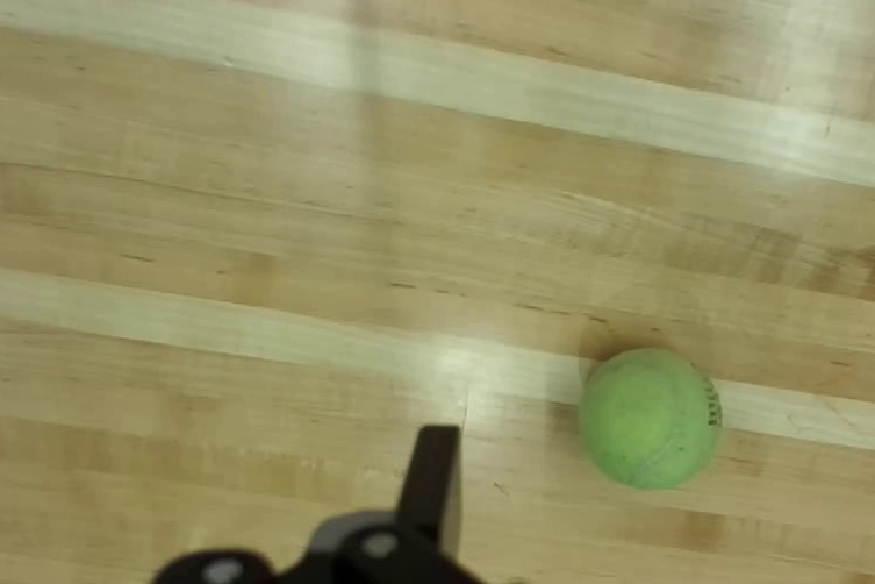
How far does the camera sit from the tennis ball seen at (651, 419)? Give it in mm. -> Around 364 millimeters.
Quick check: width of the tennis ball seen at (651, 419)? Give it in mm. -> Around 64 millimeters.
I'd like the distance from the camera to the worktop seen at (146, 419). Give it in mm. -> Around 416 millimeters.
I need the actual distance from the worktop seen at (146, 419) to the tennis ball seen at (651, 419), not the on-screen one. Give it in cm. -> Around 24.5 centimeters.
